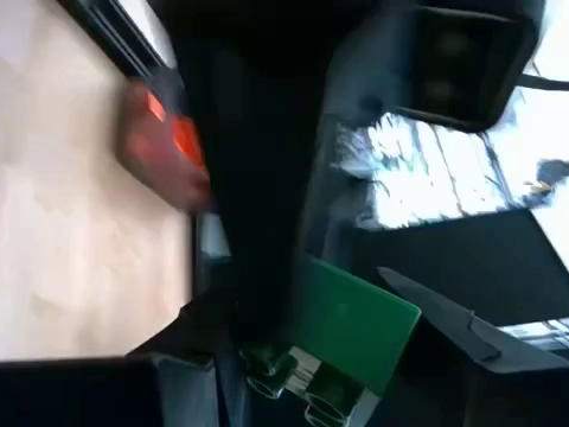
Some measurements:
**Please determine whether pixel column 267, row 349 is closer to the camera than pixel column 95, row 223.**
Yes

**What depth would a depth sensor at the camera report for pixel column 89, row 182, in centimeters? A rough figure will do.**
Close to 40 centimetres.

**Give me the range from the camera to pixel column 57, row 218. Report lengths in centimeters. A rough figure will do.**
I'd say 35 centimetres.

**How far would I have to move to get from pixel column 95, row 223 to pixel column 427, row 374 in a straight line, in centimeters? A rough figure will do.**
~40 centimetres

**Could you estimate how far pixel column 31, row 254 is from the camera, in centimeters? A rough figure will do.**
I'd estimate 31 centimetres.

